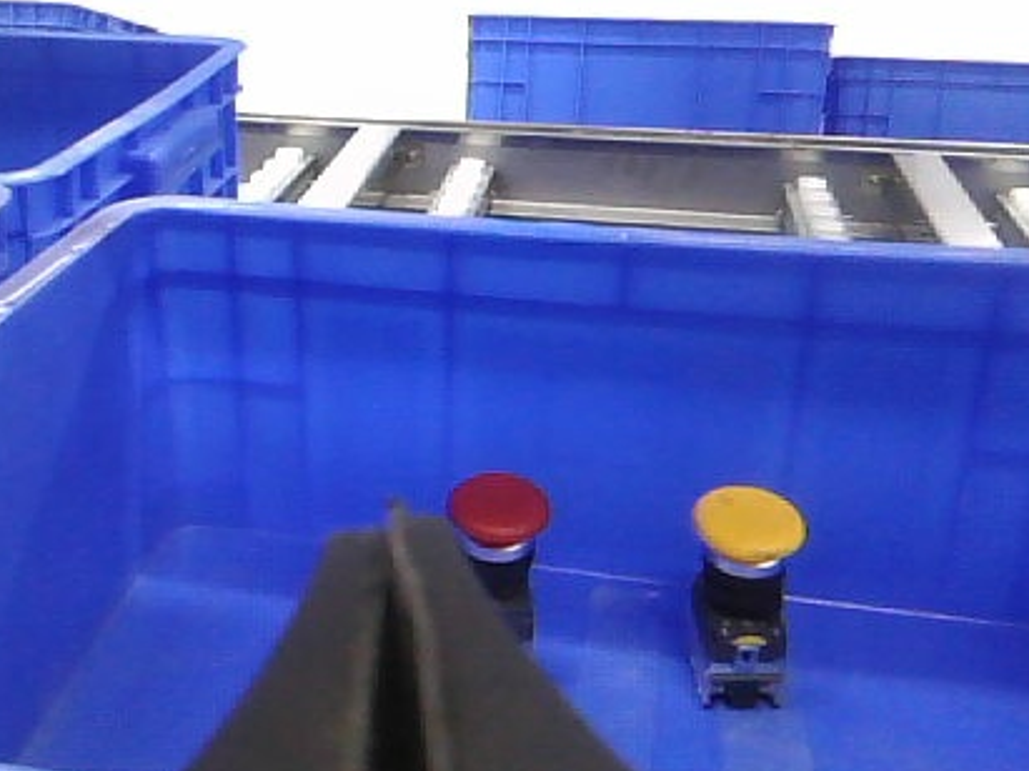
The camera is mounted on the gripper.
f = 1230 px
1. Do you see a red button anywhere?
Yep.
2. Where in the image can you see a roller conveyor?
649,183
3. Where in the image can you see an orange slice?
Not in view.
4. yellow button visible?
Yep.
